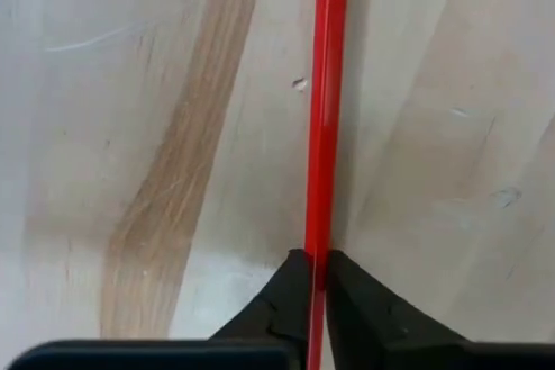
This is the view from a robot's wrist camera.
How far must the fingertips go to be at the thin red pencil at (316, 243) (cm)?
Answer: 1.2
